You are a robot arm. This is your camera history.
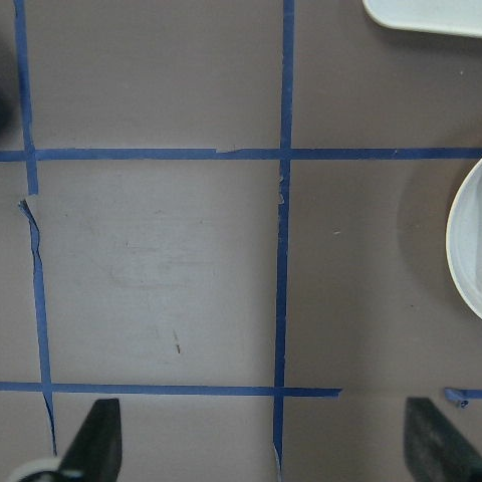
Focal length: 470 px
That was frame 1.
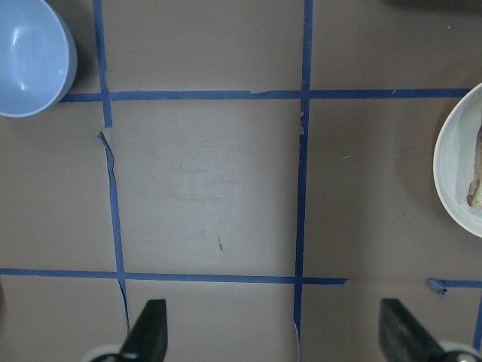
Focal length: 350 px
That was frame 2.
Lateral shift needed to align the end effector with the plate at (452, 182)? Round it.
The left-right offset of the plate at (452, 182) with respect to the end effector is 23 cm right.
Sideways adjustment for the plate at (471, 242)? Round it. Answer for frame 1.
Taken left-right from the claw, the plate at (471, 242) is located 22 cm right.
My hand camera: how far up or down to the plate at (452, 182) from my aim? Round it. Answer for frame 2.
In the gripper frame, the vertical correction needed to align with the plate at (452, 182) is 3 cm up.
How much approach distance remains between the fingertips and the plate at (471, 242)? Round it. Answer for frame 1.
The along-axis distance from the fingertips to the plate at (471, 242) works out to 28 cm.
